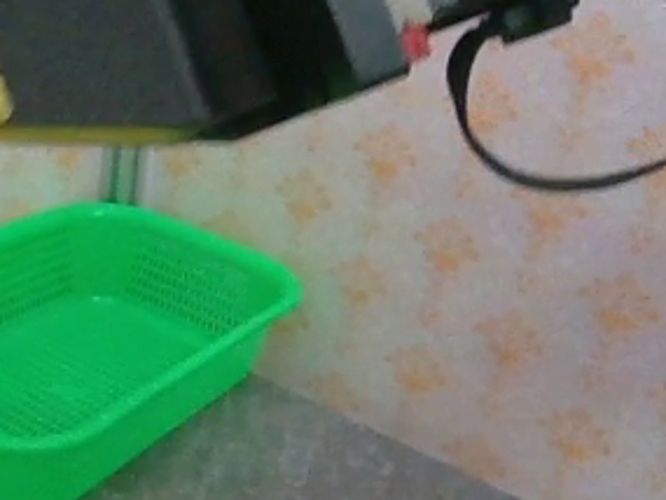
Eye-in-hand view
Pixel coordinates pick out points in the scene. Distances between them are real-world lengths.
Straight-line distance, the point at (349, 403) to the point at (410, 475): 14.7 cm.
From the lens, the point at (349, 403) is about 89.4 cm away.
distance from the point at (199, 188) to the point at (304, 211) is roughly 11.8 cm
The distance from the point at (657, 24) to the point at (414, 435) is 41.0 cm.
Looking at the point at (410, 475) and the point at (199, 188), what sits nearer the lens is the point at (410, 475).
